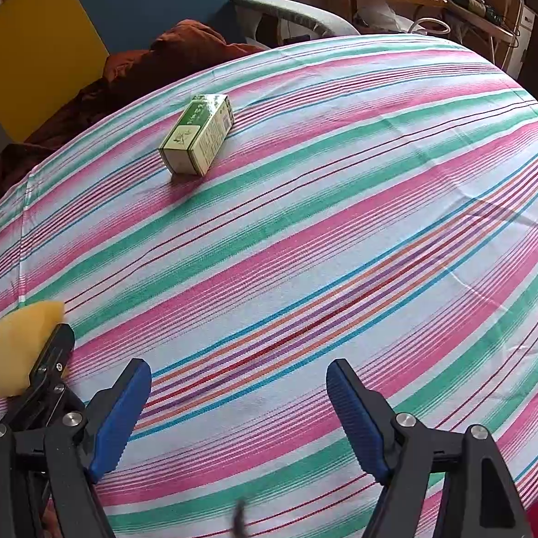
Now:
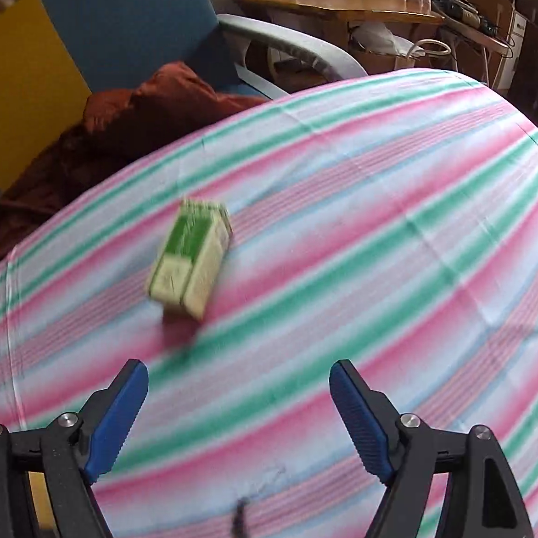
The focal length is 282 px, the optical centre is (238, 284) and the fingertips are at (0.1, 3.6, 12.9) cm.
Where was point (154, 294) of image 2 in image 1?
[166, 150]
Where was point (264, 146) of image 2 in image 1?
[263, 73]
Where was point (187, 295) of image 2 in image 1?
[194, 145]
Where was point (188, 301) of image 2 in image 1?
[194, 150]
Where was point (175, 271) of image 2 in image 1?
[185, 132]
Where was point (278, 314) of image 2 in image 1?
[270, 170]
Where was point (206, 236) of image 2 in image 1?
[213, 112]
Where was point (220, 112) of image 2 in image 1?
[228, 55]
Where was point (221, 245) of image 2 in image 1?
[224, 125]
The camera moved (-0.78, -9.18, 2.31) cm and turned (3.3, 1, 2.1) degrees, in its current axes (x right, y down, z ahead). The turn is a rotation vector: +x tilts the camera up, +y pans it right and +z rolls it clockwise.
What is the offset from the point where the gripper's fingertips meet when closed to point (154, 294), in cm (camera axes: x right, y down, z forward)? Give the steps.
Same point in image 1: (166, 150)
Lens distortion: too large to triangulate
Estimated depth ≈ 16.6 cm
Right of the camera ≈ -5.1 cm
Down from the camera ≈ 0.6 cm
Offset = (right, down, depth) − fingertips = (-5.1, 0.6, 16.6) − (0.1, 3.6, 12.9) = (-5.2, -3.0, 3.7) cm
Between the fingers? no
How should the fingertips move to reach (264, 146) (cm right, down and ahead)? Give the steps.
Same point in image 1: (263, 73)
Lens distortion: too large to triangulate
Estimated depth ≈ 23.8 cm
Right of the camera ≈ 2.4 cm
Down from the camera ≈ -12.7 cm
Offset = (right, down, depth) − fingertips = (2.4, -12.7, 23.8) − (0.1, 3.6, 12.9) = (2.3, -16.3, 10.9) cm
Between the fingers? no
